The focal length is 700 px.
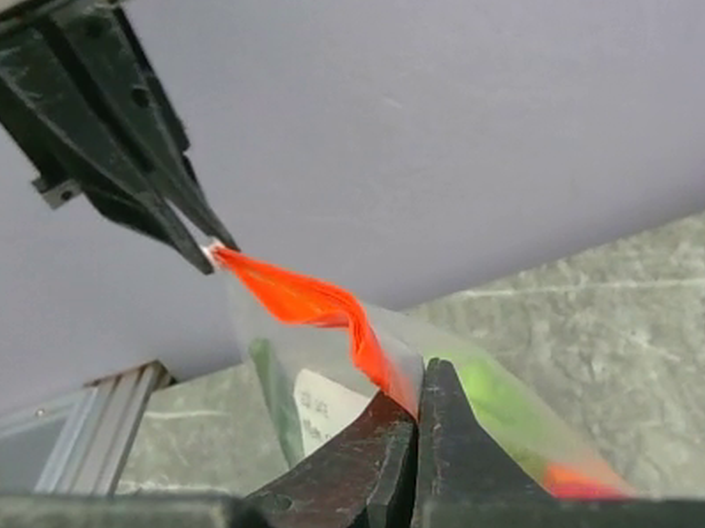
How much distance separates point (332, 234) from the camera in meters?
0.66

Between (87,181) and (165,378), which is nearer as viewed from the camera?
(87,181)

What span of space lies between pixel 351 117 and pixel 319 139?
34 millimetres

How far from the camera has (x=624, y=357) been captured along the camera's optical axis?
1.641 ft

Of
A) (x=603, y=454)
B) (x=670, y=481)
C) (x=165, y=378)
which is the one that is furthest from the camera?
(x=165, y=378)

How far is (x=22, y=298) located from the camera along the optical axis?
73.2 centimetres

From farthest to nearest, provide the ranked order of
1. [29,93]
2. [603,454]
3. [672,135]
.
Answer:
1. [672,135]
2. [603,454]
3. [29,93]

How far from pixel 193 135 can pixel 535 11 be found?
299 mm

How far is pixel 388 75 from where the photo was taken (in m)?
0.58

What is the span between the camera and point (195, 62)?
0.58m

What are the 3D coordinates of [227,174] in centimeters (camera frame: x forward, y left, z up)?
(63.3, 10.7, 7.8)

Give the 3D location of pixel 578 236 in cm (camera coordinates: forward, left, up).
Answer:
(65.2, -21.8, 2.7)

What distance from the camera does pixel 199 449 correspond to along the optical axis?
63.8cm

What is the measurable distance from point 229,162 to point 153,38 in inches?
4.50

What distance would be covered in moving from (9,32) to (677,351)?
1.455 feet

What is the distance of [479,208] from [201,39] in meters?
0.27

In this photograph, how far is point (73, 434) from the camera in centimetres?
73.4

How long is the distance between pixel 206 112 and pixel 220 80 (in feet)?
0.10

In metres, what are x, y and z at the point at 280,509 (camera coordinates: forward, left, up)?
(0.071, 0.007, -0.025)

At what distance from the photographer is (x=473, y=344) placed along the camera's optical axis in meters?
0.57

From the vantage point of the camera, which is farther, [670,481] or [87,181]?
[670,481]

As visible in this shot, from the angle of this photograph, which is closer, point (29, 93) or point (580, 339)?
point (29, 93)

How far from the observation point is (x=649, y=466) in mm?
422
